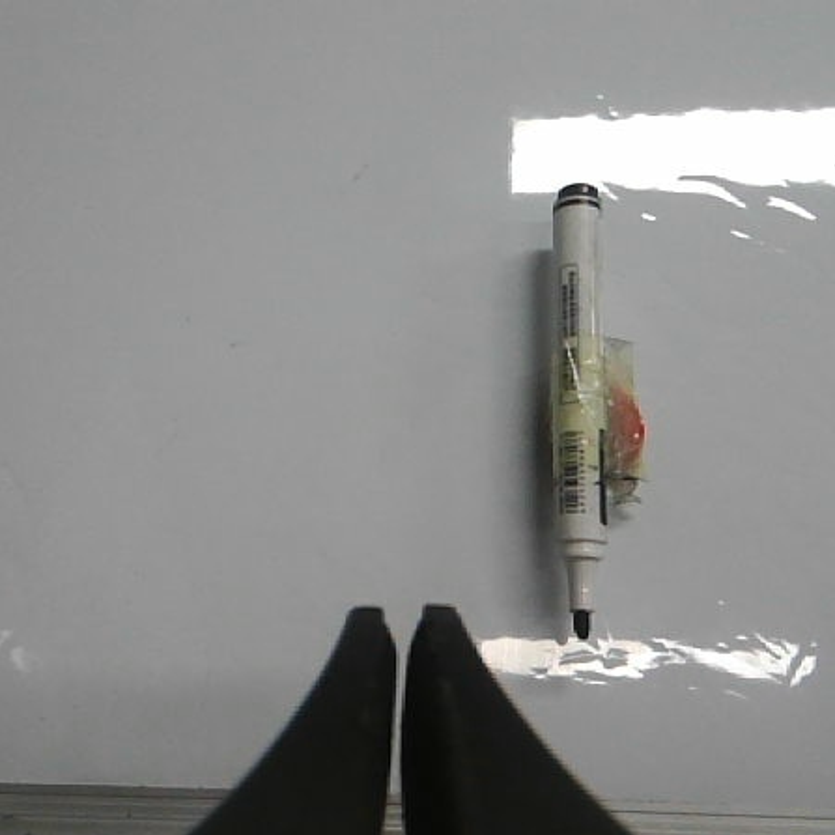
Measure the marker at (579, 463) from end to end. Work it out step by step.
True span ~ 13.9 cm
Edges: (579, 183), (579, 636)
Apparent span = 636 - 183 = 453 px
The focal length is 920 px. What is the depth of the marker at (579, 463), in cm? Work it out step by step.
Distance from the camera = focal length * true span / apparent span = 920 * 13.9 / 453 = 28.2 cm
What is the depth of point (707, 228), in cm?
30.9
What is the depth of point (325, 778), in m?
0.076
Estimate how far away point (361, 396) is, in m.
0.294
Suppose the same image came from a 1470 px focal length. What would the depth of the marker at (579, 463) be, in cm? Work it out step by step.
Distance from the camera = focal length * true span / apparent span = 1470 * 13.9 / 453 = 45.1 cm
